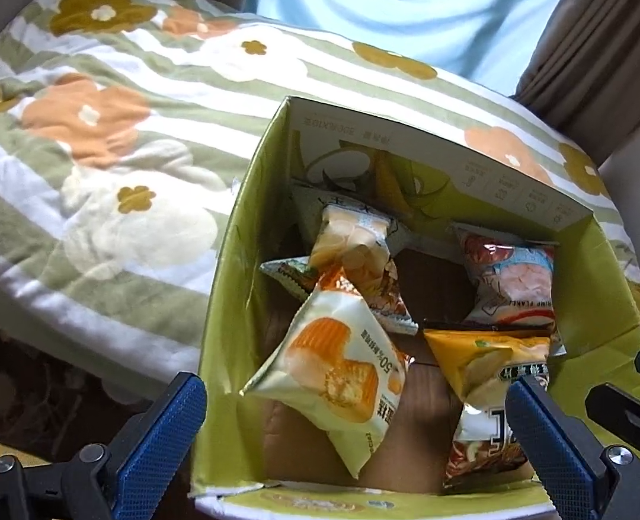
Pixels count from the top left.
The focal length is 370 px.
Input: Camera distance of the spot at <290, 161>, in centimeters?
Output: 26
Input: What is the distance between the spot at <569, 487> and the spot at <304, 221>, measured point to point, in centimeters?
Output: 22
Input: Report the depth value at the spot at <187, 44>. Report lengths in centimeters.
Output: 73
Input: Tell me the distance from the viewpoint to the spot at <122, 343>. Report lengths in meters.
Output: 0.40
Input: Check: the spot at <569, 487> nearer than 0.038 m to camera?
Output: No
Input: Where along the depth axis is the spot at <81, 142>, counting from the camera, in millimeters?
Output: 479
